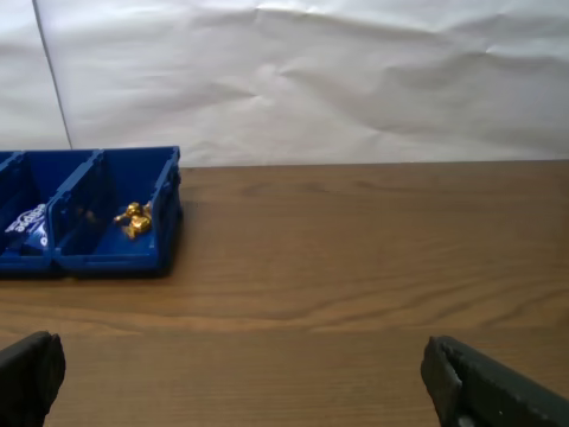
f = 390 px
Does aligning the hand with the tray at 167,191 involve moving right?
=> No
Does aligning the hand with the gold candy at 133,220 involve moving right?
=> No
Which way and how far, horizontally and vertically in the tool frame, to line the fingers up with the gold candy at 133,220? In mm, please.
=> Left by 140 millimeters, down by 145 millimeters
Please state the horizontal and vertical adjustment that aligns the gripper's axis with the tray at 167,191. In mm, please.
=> Left by 88 millimeters, down by 94 millimeters
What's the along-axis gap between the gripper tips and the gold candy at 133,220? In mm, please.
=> 324 millimeters
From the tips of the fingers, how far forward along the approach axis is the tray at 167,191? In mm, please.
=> 294 millimeters
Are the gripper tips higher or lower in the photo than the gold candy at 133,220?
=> Lower
